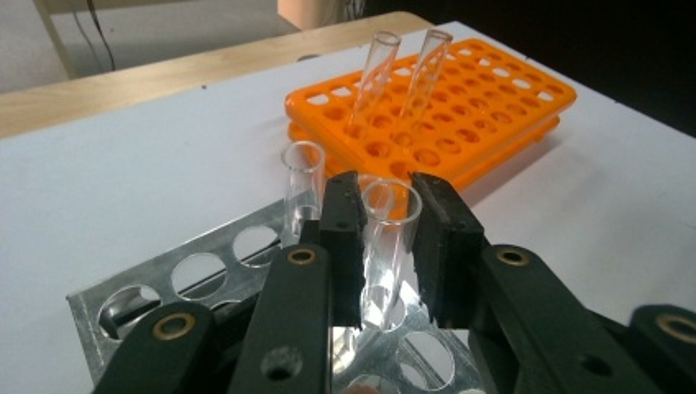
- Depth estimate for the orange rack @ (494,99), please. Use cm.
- 30.4 centimeters
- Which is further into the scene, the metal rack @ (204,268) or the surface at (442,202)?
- the metal rack @ (204,268)
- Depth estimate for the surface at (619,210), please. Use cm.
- 29.1 centimeters
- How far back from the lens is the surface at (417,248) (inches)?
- 3.7 inches
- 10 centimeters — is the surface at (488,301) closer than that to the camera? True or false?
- true
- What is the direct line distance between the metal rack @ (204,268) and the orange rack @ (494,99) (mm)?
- 276 millimeters
